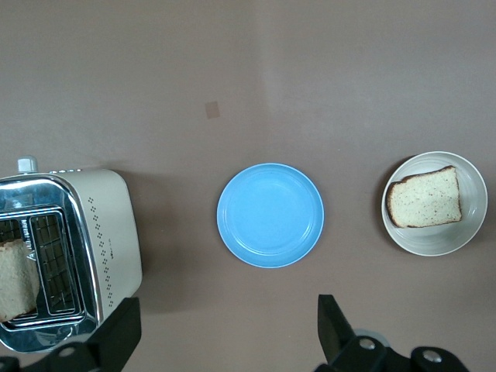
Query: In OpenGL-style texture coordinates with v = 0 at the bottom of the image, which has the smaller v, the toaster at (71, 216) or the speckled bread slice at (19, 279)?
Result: The speckled bread slice
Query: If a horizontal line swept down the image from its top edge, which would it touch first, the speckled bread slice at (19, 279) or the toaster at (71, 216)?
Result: The toaster
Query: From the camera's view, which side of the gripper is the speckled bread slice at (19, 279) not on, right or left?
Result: Right
